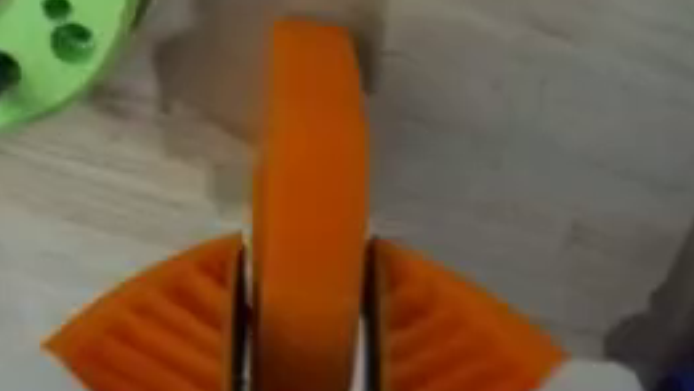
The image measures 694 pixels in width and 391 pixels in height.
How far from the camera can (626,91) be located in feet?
0.805

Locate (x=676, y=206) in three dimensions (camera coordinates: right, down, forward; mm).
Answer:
(87, 3, 266)

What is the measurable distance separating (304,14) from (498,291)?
102mm

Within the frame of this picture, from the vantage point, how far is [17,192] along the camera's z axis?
0.847 ft

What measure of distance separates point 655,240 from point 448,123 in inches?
2.76

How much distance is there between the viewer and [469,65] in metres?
0.240

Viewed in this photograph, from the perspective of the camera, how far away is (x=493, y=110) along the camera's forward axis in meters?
0.247

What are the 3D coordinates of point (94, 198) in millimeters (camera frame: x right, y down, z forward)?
(-69, 1, 260)

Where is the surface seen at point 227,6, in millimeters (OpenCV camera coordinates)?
(-28, -45, 229)

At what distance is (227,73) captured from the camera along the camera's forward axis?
0.785 ft

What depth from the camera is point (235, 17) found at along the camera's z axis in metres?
0.231

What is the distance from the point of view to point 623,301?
0.285 meters

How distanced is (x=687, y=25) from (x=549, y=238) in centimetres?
6.7

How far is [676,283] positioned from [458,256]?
0.206ft

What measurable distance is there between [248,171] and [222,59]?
0.033 metres

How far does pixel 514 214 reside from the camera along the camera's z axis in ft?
0.873

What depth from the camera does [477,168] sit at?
0.257m
